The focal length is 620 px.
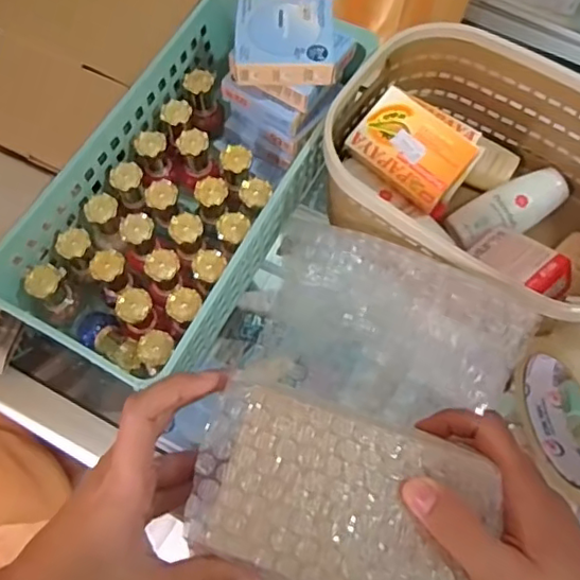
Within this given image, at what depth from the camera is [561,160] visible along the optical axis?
0.46 m

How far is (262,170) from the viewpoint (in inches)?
18.66

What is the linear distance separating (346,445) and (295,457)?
0.03 metres

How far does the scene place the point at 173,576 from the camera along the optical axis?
31.9 cm

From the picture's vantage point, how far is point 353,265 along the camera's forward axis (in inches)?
15.28

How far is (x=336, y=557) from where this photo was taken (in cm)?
30.5

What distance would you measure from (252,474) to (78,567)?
0.10 m

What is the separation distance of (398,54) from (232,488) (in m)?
0.31

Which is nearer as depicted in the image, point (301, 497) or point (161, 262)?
point (301, 497)

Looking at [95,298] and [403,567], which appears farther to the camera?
[95,298]

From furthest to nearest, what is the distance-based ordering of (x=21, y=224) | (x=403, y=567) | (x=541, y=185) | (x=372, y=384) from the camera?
(x=541, y=185), (x=372, y=384), (x=21, y=224), (x=403, y=567)

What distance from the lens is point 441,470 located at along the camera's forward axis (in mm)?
322

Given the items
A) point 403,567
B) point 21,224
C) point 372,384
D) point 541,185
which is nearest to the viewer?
point 403,567

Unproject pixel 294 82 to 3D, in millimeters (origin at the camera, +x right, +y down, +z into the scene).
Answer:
(3, -137, 399)

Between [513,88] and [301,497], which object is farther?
[513,88]

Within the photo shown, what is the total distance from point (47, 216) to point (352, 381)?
0.760 feet

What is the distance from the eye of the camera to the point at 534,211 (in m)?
0.46

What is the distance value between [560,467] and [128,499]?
25.9cm

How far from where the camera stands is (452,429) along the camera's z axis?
358 millimetres

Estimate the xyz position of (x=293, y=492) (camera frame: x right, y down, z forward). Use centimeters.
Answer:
(0.1, 10.0, 31.2)

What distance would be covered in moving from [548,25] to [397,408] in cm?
170.7

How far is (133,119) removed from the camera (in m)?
0.43

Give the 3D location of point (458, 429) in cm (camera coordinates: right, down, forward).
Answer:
(9.5, 7.8, 35.5)
